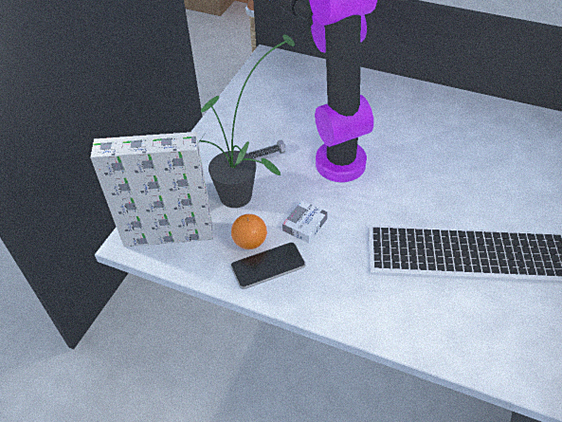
The bolt at (269, 150) sits 5 feet from the camera.
The range from the camera to the box at (154, 188) is 4 feet.
The range from the camera to the keyboard at (470, 254) is 4 feet.
Compared with the spot at (140, 190), the spot at (478, 22) is farther from the lens by 1 foot.
